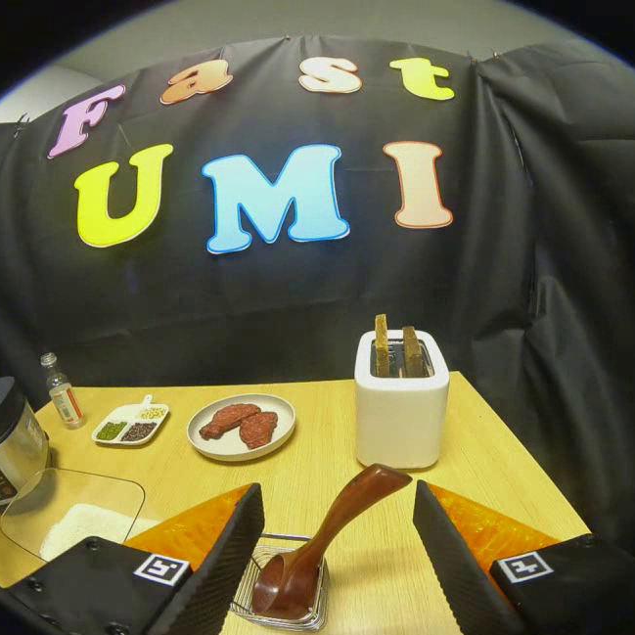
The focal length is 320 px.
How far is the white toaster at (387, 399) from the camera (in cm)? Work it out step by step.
Actual size ≈ 11.3 cm
Edge pixels: (355, 399), (446, 399)
Size in the image = 446 - 355 = 91 px
Depth = focal length × actual size / size in the image = 320 × 11.3 / 91 = 39.7 cm
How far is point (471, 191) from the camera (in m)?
0.734
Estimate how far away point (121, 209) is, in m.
0.607
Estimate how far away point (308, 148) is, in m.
0.642
